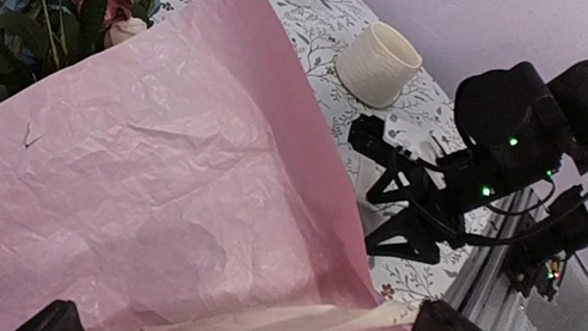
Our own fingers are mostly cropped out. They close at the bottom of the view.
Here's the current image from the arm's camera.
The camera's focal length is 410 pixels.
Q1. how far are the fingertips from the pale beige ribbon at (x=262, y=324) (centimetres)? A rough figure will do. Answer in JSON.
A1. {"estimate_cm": 8}

